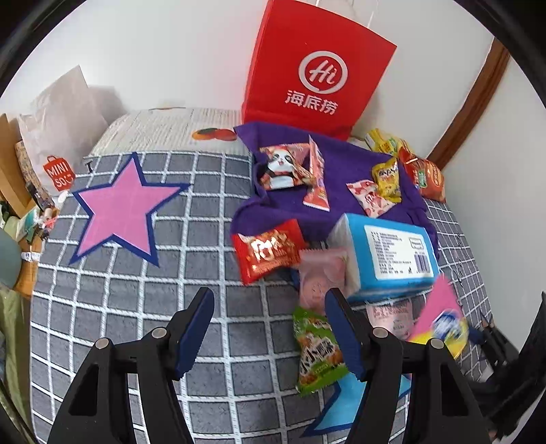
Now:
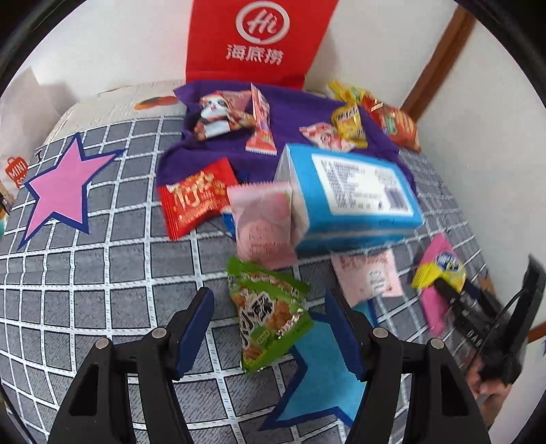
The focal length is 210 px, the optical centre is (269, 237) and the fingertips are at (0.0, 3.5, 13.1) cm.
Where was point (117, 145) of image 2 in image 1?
[181, 178]
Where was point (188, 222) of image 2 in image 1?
[261, 272]
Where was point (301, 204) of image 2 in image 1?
[354, 269]
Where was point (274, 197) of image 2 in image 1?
[334, 261]
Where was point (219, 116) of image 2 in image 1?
[286, 171]
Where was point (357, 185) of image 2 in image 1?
[395, 253]
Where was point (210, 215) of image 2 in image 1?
[279, 268]
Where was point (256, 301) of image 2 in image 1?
[320, 343]
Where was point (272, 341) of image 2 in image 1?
[328, 371]
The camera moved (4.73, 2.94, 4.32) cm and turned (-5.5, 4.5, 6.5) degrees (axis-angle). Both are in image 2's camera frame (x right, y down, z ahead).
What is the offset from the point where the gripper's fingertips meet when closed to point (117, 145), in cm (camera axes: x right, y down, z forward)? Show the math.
Same point in image 1: (181, 178)
Lens distortion: too large to triangulate
Estimated depth ≈ 20.1 cm
Right of the camera ≈ -19.7 cm
Down from the camera ≈ -11.9 cm
From the fingertips = (right, down, depth) - fingertips = (-19.7, -11.9, 20.1) - (0.0, 3.5, 13.1) = (-19.7, -15.4, 7.0) cm
Would the fingertips close on that exact spot? no
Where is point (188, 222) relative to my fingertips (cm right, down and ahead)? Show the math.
Same point in image 1: (261, 272)
Lens distortion: too large to triangulate
Estimated depth ≈ 16.9 cm
Right of the camera ≈ -6.9 cm
Down from the camera ≈ -1.2 cm
From the fingertips = (right, down, depth) - fingertips = (-6.9, -1.2, 16.9) - (0.0, 3.5, 13.1) = (-6.9, -4.7, 3.8) cm
Would the fingertips close on that exact spot? no
